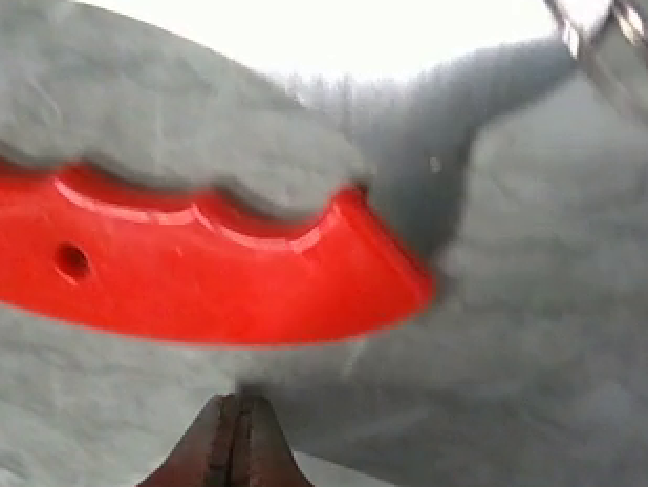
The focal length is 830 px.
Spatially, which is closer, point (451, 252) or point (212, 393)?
point (451, 252)

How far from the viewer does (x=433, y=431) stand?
13.4 cm

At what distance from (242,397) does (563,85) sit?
2.91 inches

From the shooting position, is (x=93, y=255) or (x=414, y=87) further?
(x=93, y=255)

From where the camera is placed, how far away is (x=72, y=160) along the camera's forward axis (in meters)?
0.135

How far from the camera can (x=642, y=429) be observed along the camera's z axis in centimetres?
11.8

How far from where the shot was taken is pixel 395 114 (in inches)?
4.30

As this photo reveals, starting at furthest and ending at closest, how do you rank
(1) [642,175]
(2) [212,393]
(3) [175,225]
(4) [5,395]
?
(4) [5,395], (2) [212,393], (3) [175,225], (1) [642,175]

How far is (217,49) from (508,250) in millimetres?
48

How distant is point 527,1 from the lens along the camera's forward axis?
96 millimetres

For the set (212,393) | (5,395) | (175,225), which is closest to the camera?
(175,225)

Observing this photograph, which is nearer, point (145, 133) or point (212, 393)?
point (145, 133)

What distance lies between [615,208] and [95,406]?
11.1cm

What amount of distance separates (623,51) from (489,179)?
22mm

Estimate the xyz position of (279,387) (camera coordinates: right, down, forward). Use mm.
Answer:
(-8, 25, 142)

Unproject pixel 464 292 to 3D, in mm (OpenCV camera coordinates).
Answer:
(20, 7, 118)

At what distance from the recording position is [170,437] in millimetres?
162

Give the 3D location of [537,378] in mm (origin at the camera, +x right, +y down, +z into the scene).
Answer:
(31, 20, 121)

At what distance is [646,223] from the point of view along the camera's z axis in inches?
4.07

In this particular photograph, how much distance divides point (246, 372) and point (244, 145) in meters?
0.043

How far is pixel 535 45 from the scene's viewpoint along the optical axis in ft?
0.322

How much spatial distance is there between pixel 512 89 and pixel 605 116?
11 mm

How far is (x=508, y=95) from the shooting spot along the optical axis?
102 millimetres
